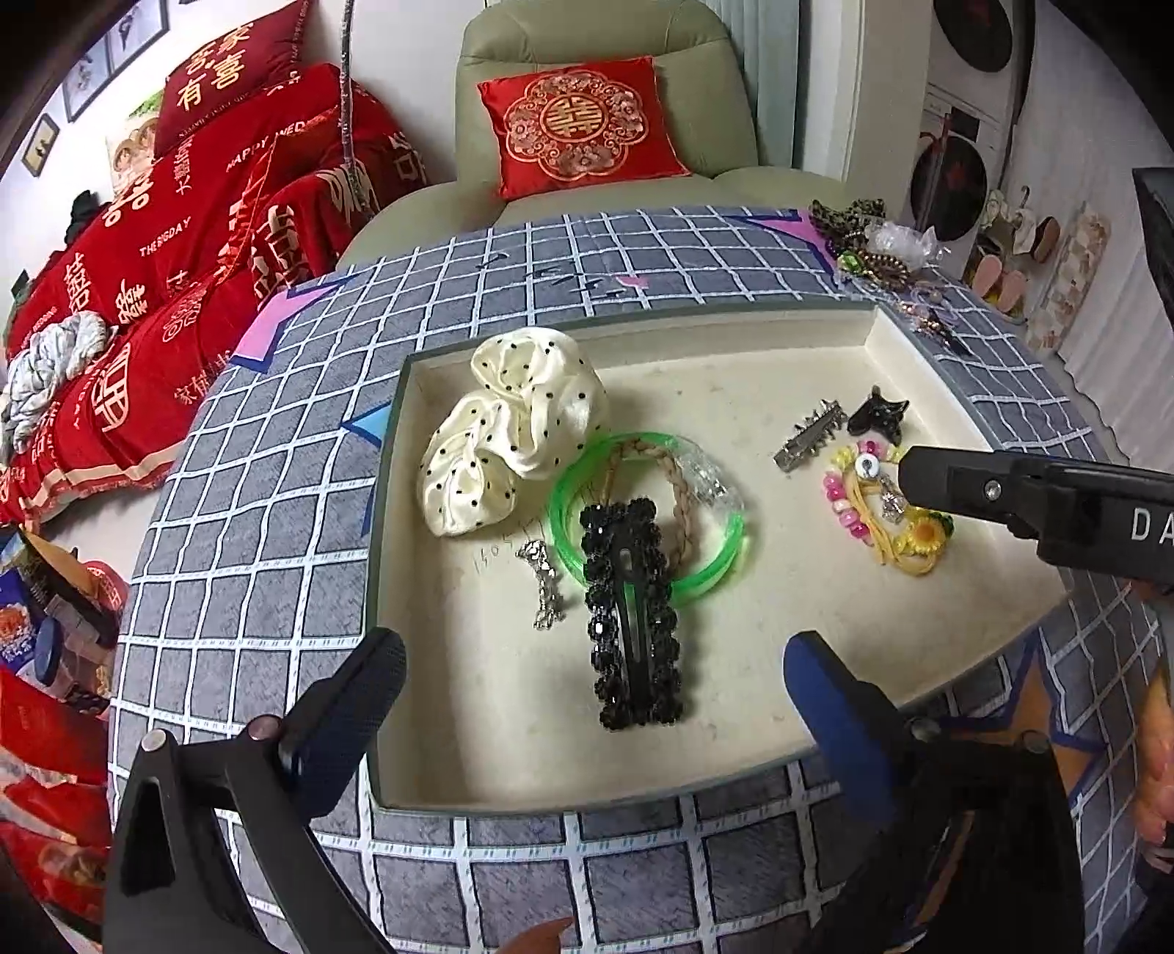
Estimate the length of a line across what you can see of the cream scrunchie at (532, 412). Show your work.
Real span ≈ 9.2 cm
Edge pixels: (418, 494), (583, 355)
Apparent span = √((583 - 418)² + (494 - 355)²) = 216 px
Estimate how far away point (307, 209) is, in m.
0.580
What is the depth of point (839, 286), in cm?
30.2
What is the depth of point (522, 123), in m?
0.717
